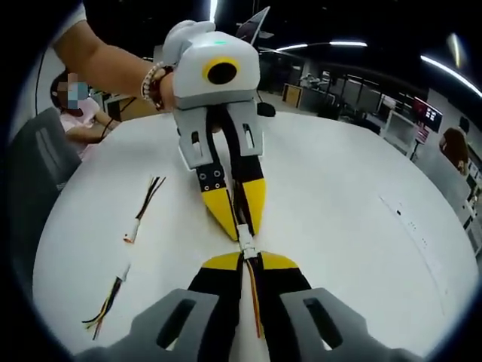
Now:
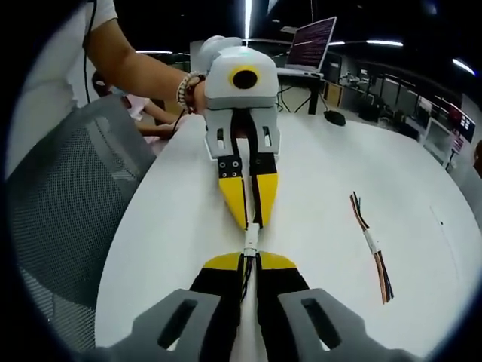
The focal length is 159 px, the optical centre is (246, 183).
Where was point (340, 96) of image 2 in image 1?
[299, 98]
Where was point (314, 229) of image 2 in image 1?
[169, 223]
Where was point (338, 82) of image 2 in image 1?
[298, 84]
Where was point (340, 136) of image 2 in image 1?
[261, 127]
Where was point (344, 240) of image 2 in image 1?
[203, 238]
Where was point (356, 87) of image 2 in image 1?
[317, 88]
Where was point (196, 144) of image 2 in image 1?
[112, 148]
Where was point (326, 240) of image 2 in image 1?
[178, 237]
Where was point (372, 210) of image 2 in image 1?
[266, 203]
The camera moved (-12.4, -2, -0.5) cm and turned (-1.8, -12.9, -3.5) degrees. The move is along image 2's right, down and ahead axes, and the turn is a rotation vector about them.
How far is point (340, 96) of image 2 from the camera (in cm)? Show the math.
Same point in image 1: (299, 98)
Lens distortion: too large to triangulate
Depth by eye ~ 342.8 cm
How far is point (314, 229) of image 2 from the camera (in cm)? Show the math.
Same point in image 1: (169, 223)
Lens distortion: too large to triangulate
Depth by eye ~ 16.5 cm
